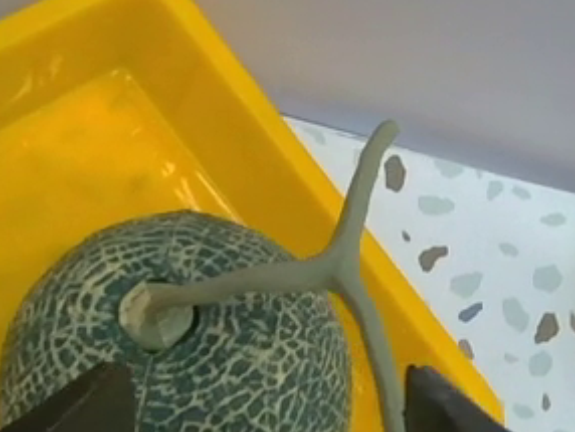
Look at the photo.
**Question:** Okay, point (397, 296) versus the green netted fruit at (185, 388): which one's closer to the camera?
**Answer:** the green netted fruit at (185, 388)

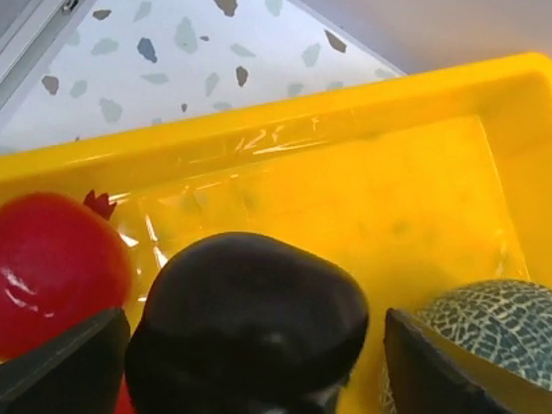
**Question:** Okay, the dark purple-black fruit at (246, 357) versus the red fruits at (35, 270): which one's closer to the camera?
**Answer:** the dark purple-black fruit

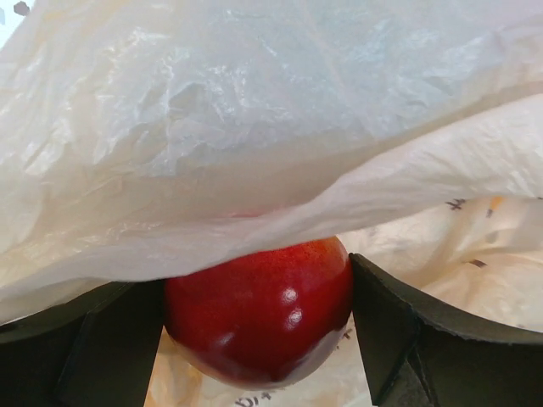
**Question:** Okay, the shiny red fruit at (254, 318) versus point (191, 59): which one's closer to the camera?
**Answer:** the shiny red fruit at (254, 318)

